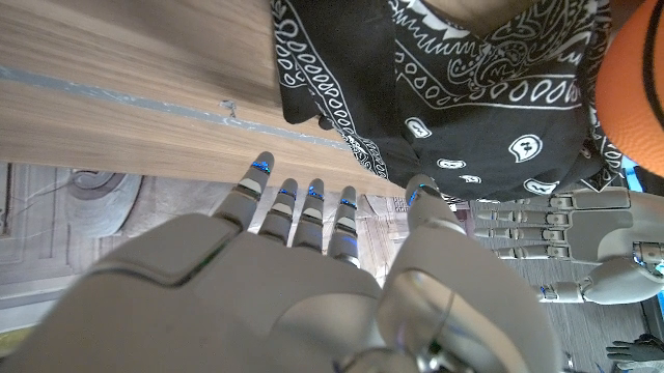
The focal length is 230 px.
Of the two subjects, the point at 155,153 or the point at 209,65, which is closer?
the point at 209,65

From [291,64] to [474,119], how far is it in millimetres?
125

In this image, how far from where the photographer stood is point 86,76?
0.575 ft

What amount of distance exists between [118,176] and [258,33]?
423mm

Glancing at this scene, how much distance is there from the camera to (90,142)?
27.7 cm

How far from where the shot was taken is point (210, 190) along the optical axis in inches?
18.63

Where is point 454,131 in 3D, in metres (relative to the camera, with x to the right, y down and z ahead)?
(0.077, -0.038, 0.149)

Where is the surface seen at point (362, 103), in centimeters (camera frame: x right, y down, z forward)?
(1.8, -6.0, 16.2)

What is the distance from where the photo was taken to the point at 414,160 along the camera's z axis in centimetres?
20.3

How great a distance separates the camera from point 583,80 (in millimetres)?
131

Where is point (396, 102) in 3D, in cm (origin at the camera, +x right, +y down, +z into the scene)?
(3.9, -5.5, 14.8)

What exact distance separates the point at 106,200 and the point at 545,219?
68.8cm

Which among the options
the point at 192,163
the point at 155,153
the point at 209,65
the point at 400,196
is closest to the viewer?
the point at 209,65

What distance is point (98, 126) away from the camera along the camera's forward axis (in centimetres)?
24.5

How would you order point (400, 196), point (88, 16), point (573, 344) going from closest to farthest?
point (88, 16) < point (400, 196) < point (573, 344)

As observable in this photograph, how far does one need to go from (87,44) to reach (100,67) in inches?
0.89

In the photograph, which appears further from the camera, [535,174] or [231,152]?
[231,152]

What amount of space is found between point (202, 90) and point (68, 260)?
0.38 metres

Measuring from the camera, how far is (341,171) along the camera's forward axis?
452 mm

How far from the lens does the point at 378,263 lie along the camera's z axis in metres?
0.63

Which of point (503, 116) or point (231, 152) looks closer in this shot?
point (503, 116)

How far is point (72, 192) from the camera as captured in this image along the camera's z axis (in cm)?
37.0

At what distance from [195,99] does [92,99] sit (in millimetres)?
86
